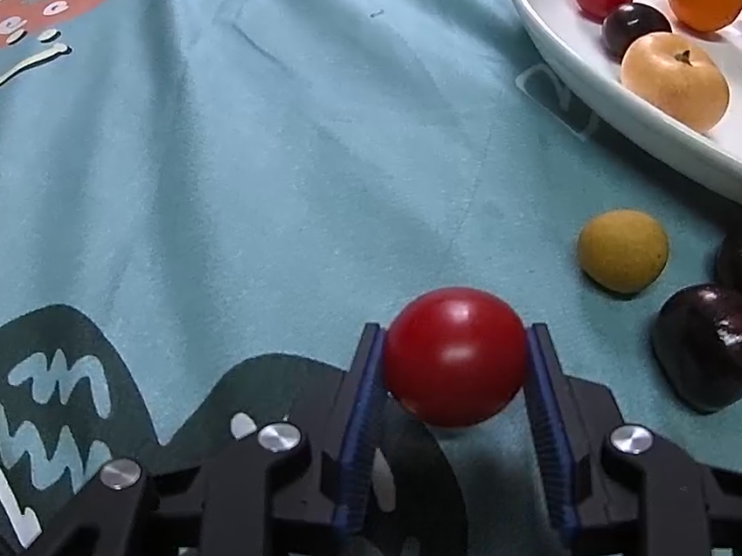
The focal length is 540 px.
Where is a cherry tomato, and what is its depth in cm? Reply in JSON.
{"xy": [455, 354], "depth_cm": 10.3}
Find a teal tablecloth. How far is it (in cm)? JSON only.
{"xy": [279, 66], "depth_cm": 21.6}
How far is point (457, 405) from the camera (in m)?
0.103
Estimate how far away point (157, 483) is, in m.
0.068
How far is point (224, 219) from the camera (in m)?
0.158
